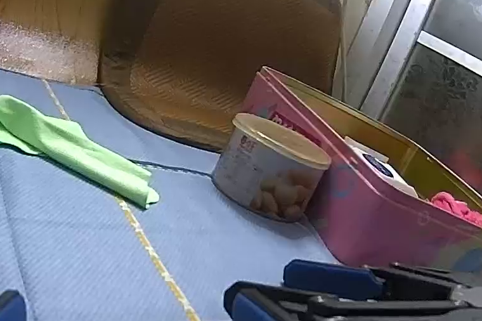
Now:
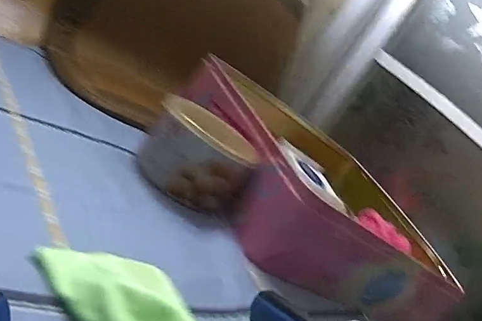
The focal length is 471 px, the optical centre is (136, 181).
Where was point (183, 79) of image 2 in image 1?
[242, 95]
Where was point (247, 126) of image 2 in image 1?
[313, 130]
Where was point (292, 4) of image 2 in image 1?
[329, 1]
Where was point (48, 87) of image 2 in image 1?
[114, 123]
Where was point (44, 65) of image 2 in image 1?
[104, 102]
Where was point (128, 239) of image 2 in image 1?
[224, 259]
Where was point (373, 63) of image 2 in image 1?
[416, 45]
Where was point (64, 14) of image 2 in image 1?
[114, 50]
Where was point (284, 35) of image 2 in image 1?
[327, 33]
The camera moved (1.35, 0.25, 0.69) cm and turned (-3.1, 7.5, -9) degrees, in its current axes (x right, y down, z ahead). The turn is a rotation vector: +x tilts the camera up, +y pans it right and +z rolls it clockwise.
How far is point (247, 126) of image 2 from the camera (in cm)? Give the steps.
In image 1: (313, 130)
Lens distortion: too large to triangulate
Depth ≈ 39.5 cm
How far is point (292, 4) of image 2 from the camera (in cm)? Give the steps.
In image 1: (329, 1)
Lens distortion: too large to triangulate
Depth ≈ 62.9 cm
